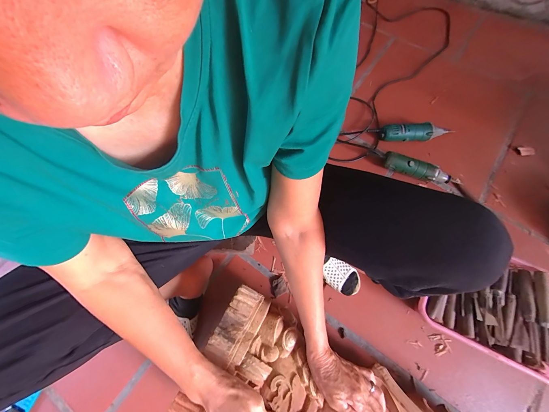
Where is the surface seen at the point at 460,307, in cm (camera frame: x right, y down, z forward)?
(43.5, 23.7, 54.4)

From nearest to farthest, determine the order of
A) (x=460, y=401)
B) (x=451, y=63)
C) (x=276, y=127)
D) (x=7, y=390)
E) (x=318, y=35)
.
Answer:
(x=318, y=35), (x=276, y=127), (x=7, y=390), (x=460, y=401), (x=451, y=63)

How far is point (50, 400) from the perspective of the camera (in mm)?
547

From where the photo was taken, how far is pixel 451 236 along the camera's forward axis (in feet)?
0.844

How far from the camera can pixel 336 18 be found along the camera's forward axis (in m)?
0.149

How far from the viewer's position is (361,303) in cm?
60.0

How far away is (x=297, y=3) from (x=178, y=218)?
0.240 m

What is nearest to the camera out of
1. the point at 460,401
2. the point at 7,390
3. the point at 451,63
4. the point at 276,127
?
the point at 276,127

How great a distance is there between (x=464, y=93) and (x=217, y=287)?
1.045m

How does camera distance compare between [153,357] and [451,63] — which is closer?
[153,357]

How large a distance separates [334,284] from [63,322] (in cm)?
51.8

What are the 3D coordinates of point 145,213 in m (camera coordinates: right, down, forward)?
(-0.136, 0.007, 0.246)

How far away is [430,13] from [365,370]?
4.064ft

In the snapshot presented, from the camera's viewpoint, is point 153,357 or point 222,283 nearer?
point 153,357

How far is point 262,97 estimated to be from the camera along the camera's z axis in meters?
0.175

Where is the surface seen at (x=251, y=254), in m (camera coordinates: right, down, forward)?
(-0.062, 0.133, 0.638)

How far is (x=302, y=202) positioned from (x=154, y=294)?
0.246 m

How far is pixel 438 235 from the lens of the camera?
0.883 ft

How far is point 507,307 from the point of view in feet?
1.733

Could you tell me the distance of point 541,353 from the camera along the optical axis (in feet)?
1.647

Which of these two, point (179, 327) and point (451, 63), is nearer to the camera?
point (179, 327)

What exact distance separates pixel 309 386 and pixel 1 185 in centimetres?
45.9

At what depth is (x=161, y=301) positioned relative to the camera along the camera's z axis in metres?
0.336
